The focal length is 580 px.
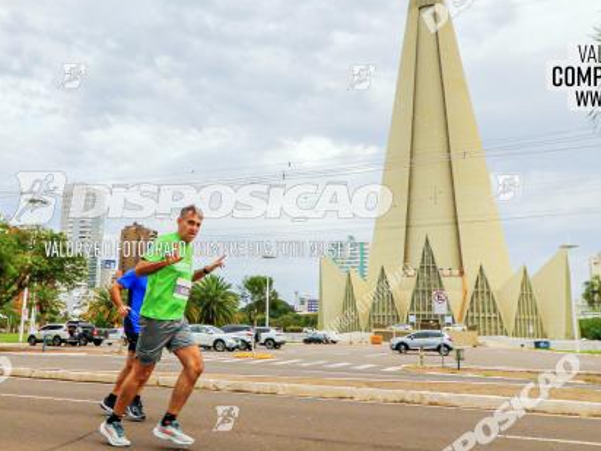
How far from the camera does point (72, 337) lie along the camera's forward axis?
39969 millimetres

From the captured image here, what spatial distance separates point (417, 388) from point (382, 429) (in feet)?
20.0

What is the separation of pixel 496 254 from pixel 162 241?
83381mm

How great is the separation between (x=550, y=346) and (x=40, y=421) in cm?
6588

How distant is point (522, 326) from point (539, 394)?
72503 millimetres

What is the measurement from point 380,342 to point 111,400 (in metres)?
69.6

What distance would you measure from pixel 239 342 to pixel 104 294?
990 inches

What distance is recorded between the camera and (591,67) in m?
13.6

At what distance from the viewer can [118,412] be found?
5.06 m

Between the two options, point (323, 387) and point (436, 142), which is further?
point (436, 142)

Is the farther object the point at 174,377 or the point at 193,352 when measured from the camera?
the point at 174,377

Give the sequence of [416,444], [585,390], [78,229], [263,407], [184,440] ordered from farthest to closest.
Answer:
[78,229] → [585,390] → [263,407] → [416,444] → [184,440]

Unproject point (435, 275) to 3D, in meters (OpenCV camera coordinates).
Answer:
(17.53, 6.77, 82.61)

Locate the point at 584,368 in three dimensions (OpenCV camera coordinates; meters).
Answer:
(12.54, 6.50, 28.62)

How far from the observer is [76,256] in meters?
35.8

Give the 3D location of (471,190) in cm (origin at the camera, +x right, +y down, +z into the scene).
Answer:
(2227, -467, 8285)

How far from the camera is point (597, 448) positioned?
6.42m

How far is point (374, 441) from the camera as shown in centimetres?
607

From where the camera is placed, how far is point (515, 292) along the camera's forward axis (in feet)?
266

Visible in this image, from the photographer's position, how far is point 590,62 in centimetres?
1360

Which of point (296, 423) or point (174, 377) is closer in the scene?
point (296, 423)

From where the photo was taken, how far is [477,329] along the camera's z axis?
81918mm

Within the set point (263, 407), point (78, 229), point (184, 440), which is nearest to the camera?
point (184, 440)
